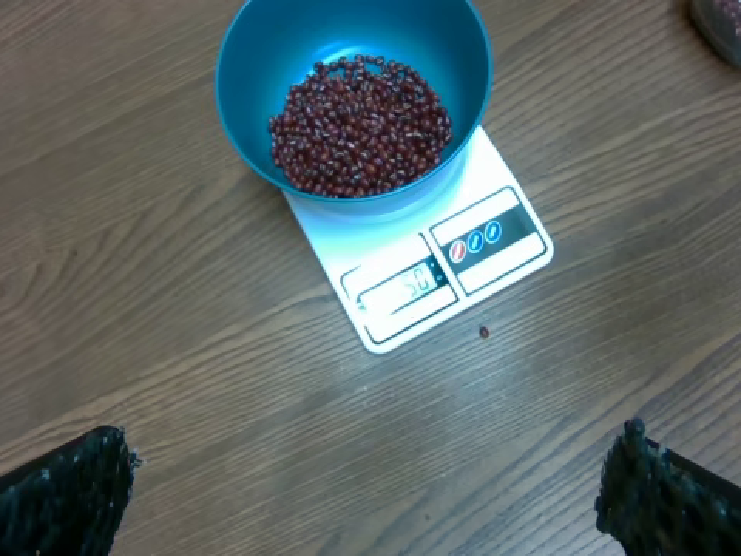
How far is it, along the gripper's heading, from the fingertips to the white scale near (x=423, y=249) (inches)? 10.3 in.
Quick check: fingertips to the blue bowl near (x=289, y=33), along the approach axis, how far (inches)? 12.6 in.
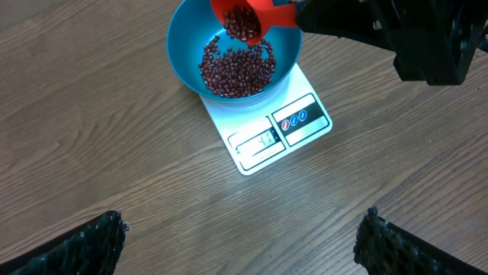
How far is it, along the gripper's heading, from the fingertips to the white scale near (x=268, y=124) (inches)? 10.3 in.
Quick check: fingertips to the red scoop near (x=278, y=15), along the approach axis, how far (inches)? 6.2 in.
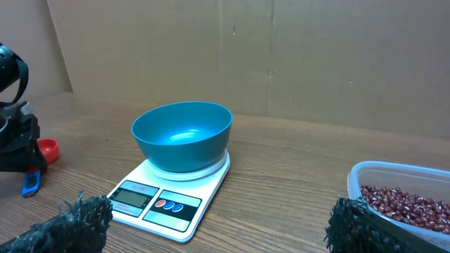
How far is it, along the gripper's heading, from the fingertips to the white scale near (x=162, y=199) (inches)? 7.3 in.
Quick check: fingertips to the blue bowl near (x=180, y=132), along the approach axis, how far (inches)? 13.5 in.
